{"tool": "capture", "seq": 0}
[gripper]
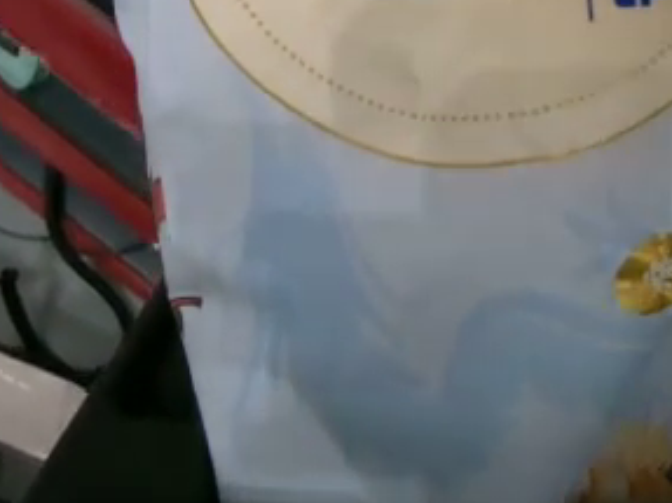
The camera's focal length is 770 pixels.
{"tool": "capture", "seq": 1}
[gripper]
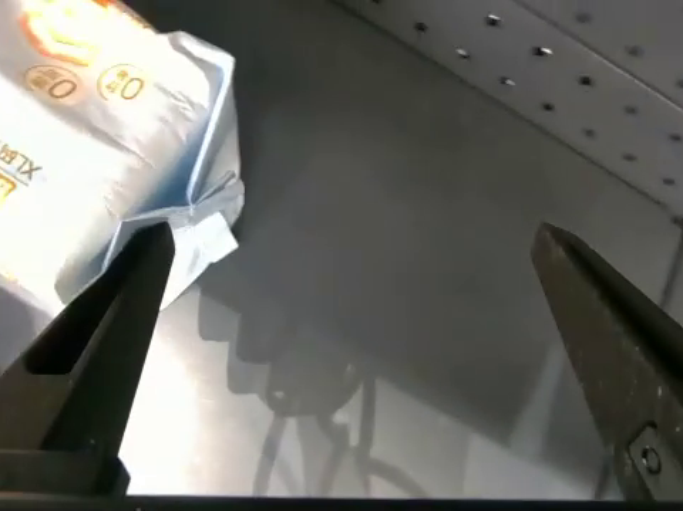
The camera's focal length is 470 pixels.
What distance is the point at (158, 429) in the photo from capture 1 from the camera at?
About 18.3 centimetres.
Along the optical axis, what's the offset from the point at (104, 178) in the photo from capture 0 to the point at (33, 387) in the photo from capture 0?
About 24.0 centimetres.
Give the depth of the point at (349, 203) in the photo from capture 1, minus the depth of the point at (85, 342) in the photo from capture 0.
-89.8 centimetres.
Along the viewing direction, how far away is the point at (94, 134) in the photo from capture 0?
About 66.9 centimetres.
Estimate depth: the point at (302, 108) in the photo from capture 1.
About 21.2 centimetres.
